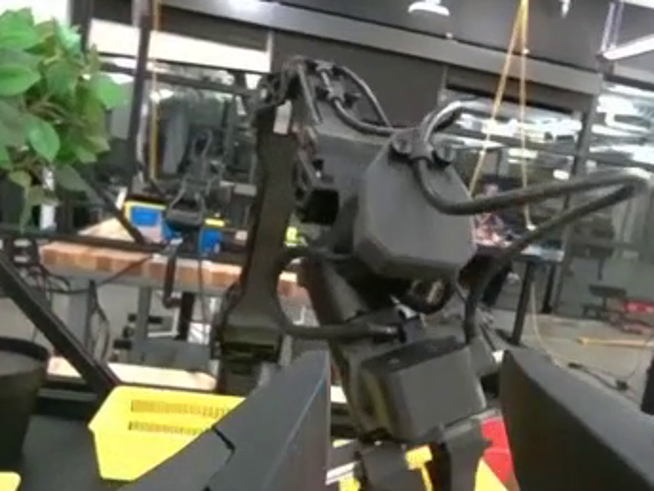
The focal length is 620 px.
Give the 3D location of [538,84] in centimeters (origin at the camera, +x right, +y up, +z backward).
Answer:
(163.6, 123.4, -473.0)

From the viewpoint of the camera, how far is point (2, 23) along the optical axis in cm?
56.6

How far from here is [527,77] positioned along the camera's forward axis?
4731mm

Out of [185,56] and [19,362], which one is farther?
[185,56]

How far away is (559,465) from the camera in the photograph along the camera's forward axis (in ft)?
0.27

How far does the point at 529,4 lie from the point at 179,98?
2.73 m

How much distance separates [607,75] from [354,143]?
495.6 centimetres

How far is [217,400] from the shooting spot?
68.8 centimetres

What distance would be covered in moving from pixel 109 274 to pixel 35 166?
1153 mm

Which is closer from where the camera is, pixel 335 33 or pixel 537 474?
pixel 537 474

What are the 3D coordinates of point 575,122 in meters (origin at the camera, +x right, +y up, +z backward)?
(1.933, 0.952, -4.743)

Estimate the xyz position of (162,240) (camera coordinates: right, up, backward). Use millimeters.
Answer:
(-487, 11, -1902)

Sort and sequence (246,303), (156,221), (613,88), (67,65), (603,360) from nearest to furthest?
(67,65) → (246,303) → (156,221) → (603,360) → (613,88)

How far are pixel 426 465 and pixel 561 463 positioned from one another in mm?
273

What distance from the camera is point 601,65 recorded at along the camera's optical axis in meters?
4.67

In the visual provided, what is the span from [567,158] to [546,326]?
4.329 ft

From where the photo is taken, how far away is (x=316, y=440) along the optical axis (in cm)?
8.6

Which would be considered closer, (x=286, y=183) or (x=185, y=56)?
(x=286, y=183)

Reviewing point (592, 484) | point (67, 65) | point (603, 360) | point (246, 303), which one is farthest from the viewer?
point (603, 360)

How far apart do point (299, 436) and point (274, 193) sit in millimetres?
585

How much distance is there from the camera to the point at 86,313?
176.5cm

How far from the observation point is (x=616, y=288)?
186.12 inches

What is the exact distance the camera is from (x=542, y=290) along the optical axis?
4740 millimetres
